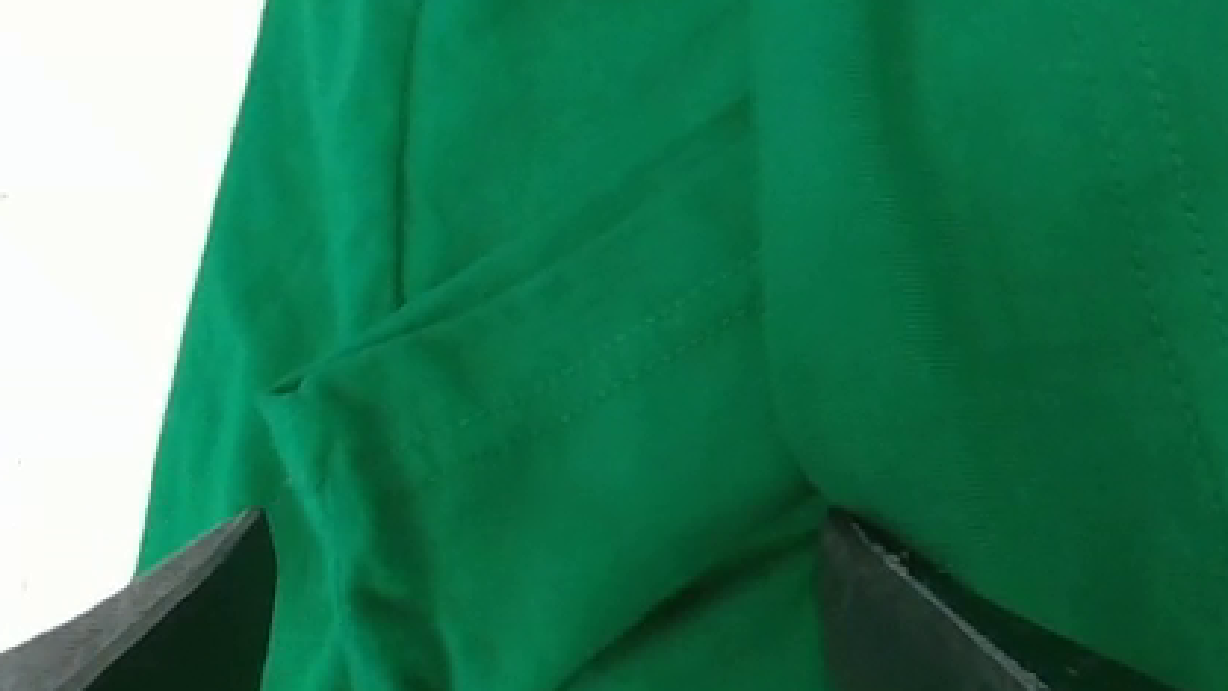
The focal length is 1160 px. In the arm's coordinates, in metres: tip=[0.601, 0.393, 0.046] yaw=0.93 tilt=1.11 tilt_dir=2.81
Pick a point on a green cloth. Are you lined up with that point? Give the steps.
Green cloth: at (934, 107)
Where the gripper would land if lowered straight down: (594, 551)
Offset right in the picture ≈ 0.052 m
Offset up in the picture ≈ 0.050 m
Picture right, in the arm's axes = (cos(yaw), sin(yaw)) = (cos(0.93), sin(0.93)) = (0.598, 0.802)
Picture up, in the arm's axes = (-sin(yaw), cos(yaw)) = (-0.802, 0.598)
Move = offset right × picture right + offset up × picture up = 0.052 × (0.598, 0.802) + 0.050 × (-0.802, 0.598) = (-0.009, 0.072) m
Target = tip + move = (0.601, 0.393) + (-0.009, 0.072) = (0.592, 0.465) m
Distance to move = √((-0.009)² + 0.072²) = 0.073 m
Lined up (within 0.02 m)? 0.073 ≥ 0.02, so no
